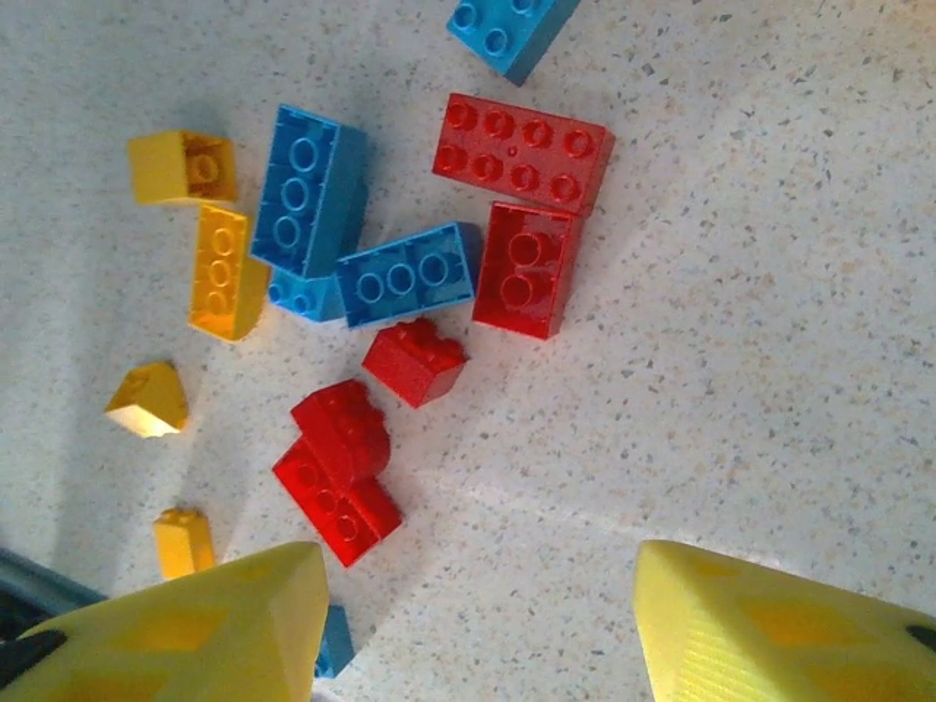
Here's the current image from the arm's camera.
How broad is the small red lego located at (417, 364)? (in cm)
4.0
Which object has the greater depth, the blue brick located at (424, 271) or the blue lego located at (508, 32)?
blue brick
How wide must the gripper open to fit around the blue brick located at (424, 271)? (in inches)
1.2
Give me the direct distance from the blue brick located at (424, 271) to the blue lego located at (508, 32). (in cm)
9.3
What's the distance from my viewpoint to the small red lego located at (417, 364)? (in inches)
9.2
